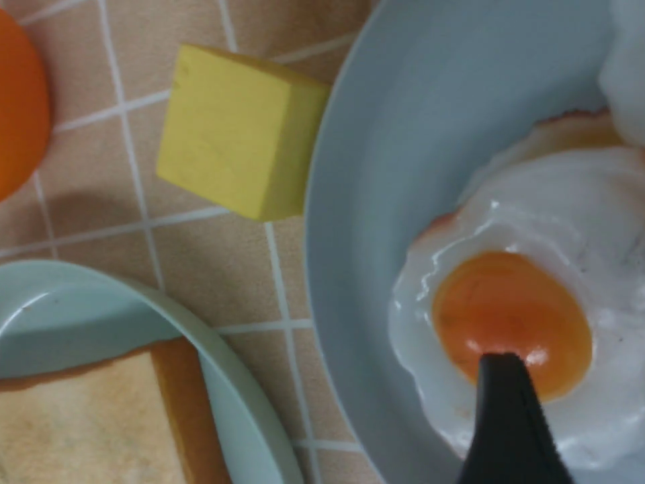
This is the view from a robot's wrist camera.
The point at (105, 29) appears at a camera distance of 21.5 cm.
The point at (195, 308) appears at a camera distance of 21.2 cm.
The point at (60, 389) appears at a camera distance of 22.1 cm.
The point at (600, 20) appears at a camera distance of 13.1 cm.
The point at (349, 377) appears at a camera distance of 16.8 cm.
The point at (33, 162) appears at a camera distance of 22.8 cm.
